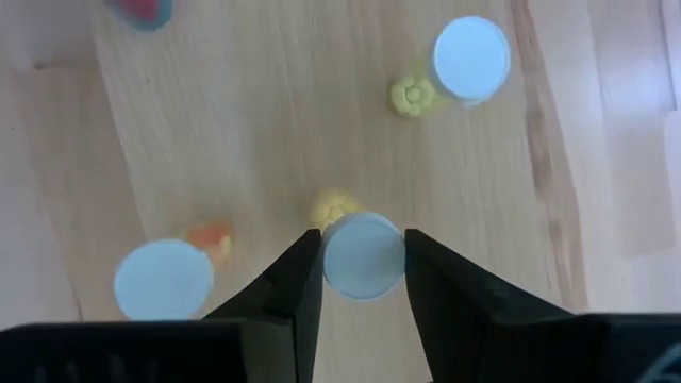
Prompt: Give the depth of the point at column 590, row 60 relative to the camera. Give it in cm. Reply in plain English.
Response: Seen from the camera, the point at column 590, row 60 lies at a depth of 22.8 cm.

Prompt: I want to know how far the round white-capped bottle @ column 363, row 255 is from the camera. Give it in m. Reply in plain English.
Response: The z-distance from the camera to the round white-capped bottle @ column 363, row 255 is 0.101 m.

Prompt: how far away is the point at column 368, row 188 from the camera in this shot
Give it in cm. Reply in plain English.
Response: The point at column 368, row 188 lies at roughly 16.9 cm from the camera.

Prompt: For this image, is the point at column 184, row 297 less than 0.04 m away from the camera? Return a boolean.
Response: False

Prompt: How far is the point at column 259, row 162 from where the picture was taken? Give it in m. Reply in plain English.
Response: The point at column 259, row 162 is at a depth of 0.162 m.

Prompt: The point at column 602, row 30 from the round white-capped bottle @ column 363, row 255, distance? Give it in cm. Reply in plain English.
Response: In the real scene, the point at column 602, row 30 and the round white-capped bottle @ column 363, row 255 are separated by 24.6 cm, point to point.

